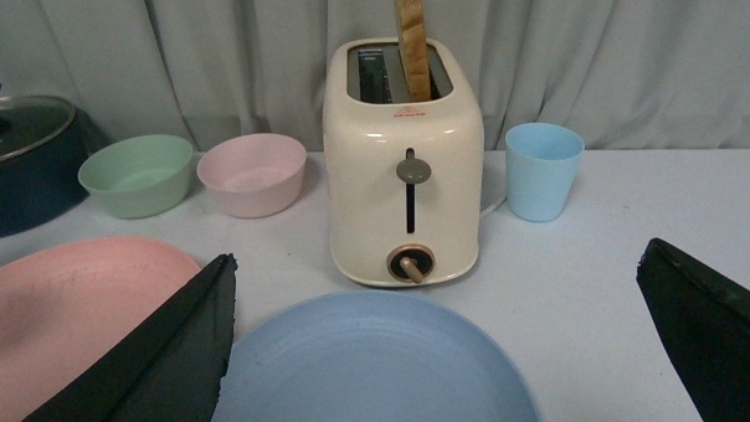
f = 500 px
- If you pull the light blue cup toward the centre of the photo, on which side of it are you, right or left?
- Left
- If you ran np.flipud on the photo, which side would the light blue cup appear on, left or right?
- Right
